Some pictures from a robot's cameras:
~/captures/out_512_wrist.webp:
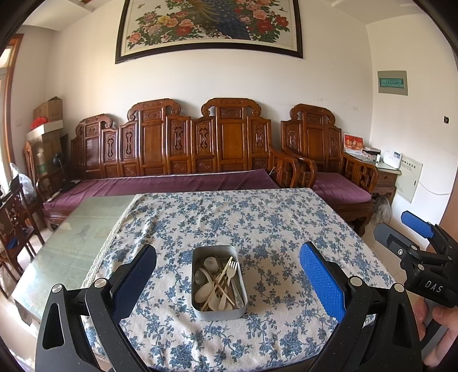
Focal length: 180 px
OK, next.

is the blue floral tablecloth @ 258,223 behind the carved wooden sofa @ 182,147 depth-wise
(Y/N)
N.

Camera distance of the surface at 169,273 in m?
0.444

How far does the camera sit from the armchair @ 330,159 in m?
1.597

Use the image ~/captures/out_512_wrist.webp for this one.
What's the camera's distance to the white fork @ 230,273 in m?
0.445

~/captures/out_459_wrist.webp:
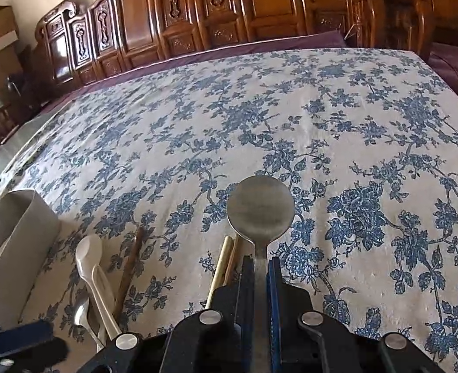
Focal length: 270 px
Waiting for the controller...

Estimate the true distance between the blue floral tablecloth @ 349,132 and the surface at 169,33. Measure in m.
1.235

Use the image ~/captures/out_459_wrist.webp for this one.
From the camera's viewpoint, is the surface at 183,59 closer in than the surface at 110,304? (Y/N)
N.

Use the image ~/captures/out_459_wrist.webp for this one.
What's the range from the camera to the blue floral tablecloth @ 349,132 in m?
0.267

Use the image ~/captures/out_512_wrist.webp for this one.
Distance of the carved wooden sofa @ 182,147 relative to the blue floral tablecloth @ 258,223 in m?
1.082

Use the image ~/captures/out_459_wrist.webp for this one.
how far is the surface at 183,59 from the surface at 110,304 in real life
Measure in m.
1.164

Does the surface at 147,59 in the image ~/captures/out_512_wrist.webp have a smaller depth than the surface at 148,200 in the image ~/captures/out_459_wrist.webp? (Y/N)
N.

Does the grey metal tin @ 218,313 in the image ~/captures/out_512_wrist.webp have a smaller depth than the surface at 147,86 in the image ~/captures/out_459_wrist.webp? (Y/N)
Y.

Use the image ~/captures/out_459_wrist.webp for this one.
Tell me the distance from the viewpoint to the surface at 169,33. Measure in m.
1.174

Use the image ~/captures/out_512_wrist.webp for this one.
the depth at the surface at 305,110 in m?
1.494

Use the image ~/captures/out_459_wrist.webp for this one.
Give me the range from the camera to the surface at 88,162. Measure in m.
0.376

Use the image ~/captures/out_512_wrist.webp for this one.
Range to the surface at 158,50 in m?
1.200

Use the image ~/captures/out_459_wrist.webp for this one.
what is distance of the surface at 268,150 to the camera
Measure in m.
0.277

